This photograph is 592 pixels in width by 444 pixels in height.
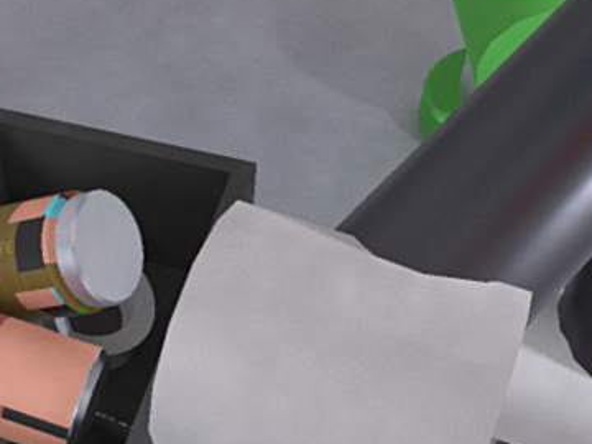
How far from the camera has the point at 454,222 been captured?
319 mm

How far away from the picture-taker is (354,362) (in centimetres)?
28.9

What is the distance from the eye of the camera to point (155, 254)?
761mm

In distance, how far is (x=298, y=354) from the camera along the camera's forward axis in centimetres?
29.1

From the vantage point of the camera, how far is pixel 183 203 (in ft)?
2.332

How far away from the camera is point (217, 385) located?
29.5cm
